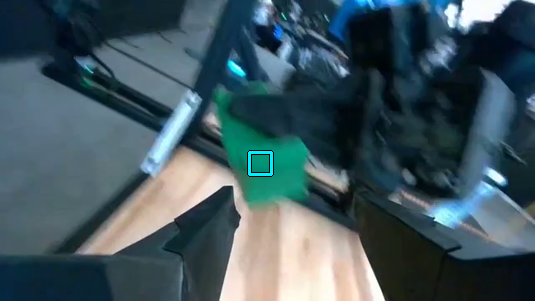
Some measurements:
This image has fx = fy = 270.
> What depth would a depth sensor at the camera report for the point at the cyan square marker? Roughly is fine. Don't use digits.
Thirteen centimetres
